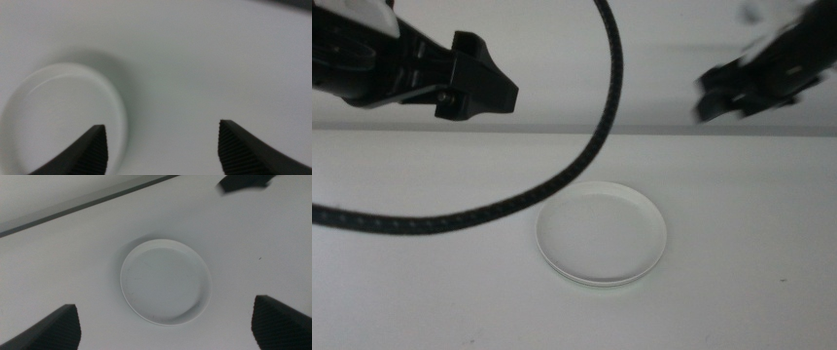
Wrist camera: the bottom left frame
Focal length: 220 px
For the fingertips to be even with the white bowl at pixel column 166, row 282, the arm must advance 31.0 centimetres.
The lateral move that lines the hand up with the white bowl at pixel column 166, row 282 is 1.7 centimetres right.
